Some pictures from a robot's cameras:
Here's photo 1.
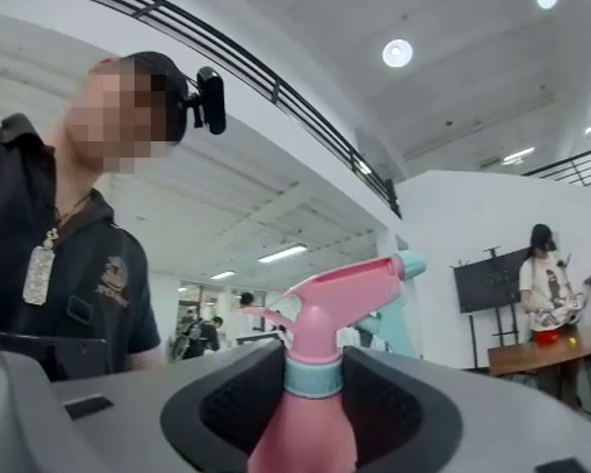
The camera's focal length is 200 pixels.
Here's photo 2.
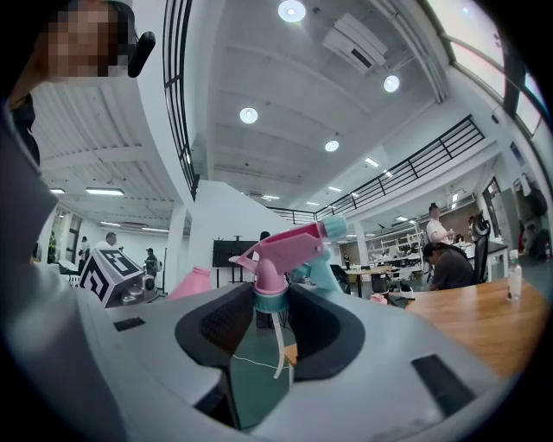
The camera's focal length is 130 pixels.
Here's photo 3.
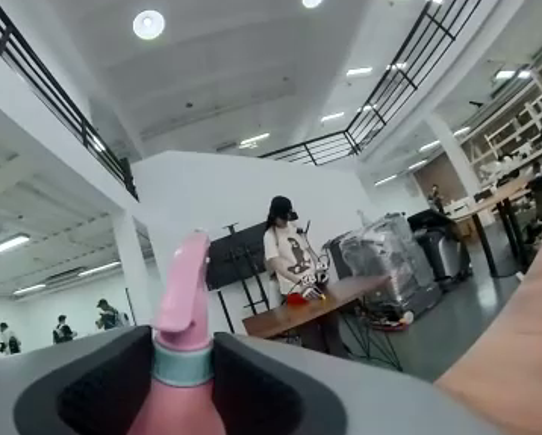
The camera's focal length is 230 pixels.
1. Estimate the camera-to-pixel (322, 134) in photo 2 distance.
4.01 m
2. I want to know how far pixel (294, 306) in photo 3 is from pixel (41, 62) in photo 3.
3.09 m
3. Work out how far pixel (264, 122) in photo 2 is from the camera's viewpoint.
3.64 m
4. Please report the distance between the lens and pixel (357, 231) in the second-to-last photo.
4.17 m
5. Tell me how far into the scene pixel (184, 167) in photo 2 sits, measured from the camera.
2.42 m
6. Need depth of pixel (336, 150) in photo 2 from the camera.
4.57 m
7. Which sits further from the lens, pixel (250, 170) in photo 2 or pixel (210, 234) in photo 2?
pixel (250, 170) in photo 2
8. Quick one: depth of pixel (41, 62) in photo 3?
1.13 m
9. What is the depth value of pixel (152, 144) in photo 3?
5.30 m
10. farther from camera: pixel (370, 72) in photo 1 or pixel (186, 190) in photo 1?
pixel (370, 72) in photo 1
